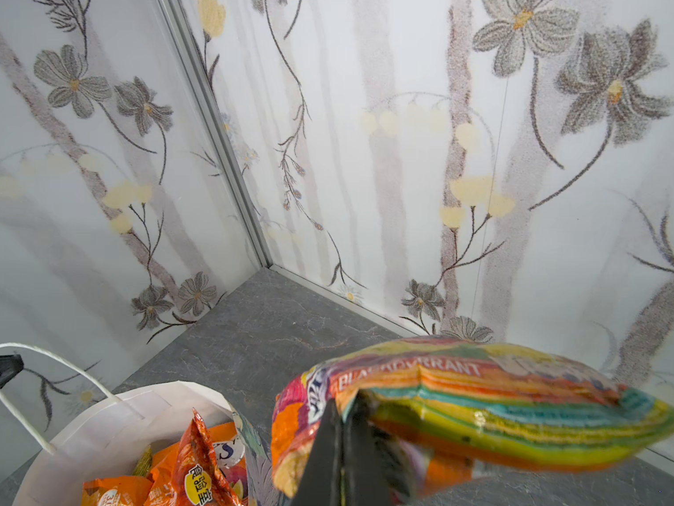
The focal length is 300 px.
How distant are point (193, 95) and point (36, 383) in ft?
2.02

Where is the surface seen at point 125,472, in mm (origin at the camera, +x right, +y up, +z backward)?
(-244, -237, -357)

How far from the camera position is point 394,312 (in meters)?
0.67

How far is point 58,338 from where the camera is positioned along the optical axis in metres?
0.60

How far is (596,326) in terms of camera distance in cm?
40.6

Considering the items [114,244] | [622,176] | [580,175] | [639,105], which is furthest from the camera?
[114,244]

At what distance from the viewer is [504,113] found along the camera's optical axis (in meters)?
0.34

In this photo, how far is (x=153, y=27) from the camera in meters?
0.57

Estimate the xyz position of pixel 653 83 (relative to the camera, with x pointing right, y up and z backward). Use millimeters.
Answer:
(285, 143, -259)

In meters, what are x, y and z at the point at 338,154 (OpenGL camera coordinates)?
(0.004, 0.168, -0.539)

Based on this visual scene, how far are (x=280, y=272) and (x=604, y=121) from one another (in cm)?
74.7

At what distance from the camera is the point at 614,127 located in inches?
11.47

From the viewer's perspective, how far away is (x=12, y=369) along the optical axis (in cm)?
28.8

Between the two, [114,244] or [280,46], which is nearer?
[280,46]

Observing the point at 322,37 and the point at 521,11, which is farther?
the point at 322,37

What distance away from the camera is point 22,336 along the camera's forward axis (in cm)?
55.7

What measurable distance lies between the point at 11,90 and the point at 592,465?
0.74 m

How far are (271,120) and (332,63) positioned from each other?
0.19 m

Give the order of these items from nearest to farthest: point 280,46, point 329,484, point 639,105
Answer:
point 329,484 < point 639,105 < point 280,46

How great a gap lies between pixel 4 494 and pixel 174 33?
83.2 cm

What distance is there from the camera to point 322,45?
1.448 ft

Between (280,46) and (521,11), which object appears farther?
(280,46)

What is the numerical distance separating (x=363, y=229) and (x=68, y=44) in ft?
1.90
